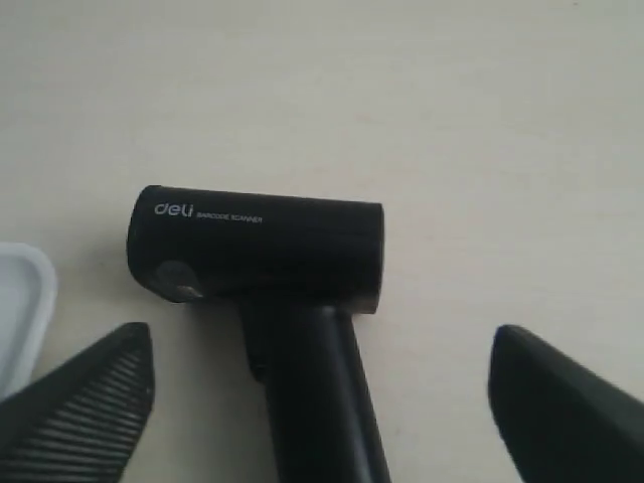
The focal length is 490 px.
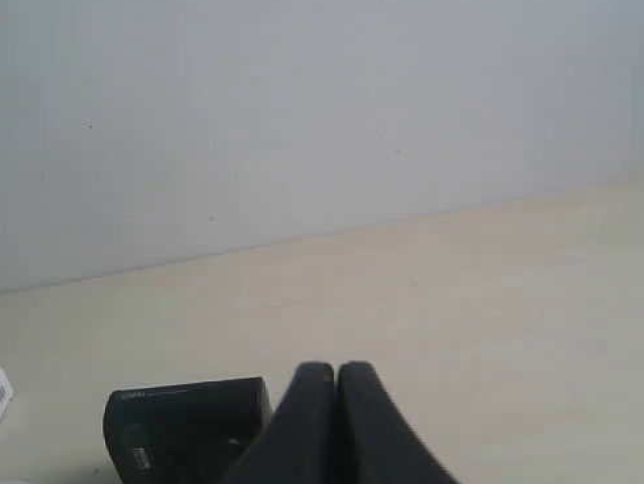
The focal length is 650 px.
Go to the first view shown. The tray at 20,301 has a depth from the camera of 24.5 centimetres.
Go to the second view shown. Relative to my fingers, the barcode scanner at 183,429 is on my left.
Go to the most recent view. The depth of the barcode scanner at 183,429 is 37.5 centimetres.
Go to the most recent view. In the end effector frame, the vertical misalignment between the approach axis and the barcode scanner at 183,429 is 16.5 centimetres down.
